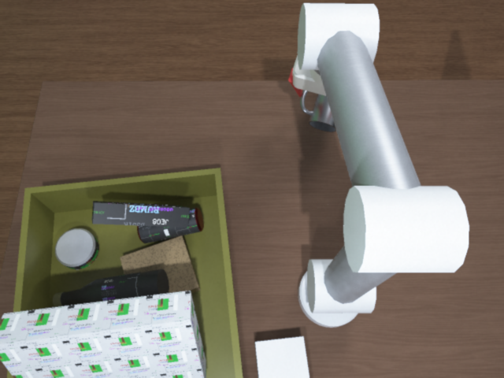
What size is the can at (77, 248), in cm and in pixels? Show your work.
Physical span ~ 8.9 cm
Endpoints: (55, 248), (98, 248)
Span in pixels = 98 - 55 = 43 px
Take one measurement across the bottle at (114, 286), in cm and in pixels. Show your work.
Physical span ~ 23.5 cm
Endpoints: (54, 294), (167, 280)
Span in pixels = sqrt((167 - 54)**2 + (294 - 280)**2) = 114 px
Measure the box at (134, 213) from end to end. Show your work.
Physical span ~ 16.8 cm
Endpoints: (92, 212), (188, 215)
Span in pixels = sqrt((188 - 92)**2 + (215 - 212)**2) = 96 px
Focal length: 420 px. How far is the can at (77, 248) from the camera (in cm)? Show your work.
Distance = focal length * physical span / span in pixels = 420 * 8.9 / 43 = 86.9 cm
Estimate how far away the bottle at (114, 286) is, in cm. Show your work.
Distance = focal length * physical span / span in pixels = 420 * 23.5 / 114 = 86.6 cm
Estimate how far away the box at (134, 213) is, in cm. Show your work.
Distance = focal length * physical span / span in pixels = 420 * 16.8 / 96 = 73.5 cm
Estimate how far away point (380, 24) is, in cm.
203.6
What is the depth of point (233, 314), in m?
0.766
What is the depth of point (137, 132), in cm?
105.2
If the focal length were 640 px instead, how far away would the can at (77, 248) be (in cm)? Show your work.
Distance = focal length * physical span / span in pixels = 640 * 8.9 / 43 = 132.5 cm
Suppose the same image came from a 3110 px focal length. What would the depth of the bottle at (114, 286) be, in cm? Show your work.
Distance = focal length * physical span / span in pixels = 3110 * 23.5 / 114 = 641.1 cm
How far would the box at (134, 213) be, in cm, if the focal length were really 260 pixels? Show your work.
Distance = focal length * physical span / span in pixels = 260 * 16.8 / 96 = 45.5 cm
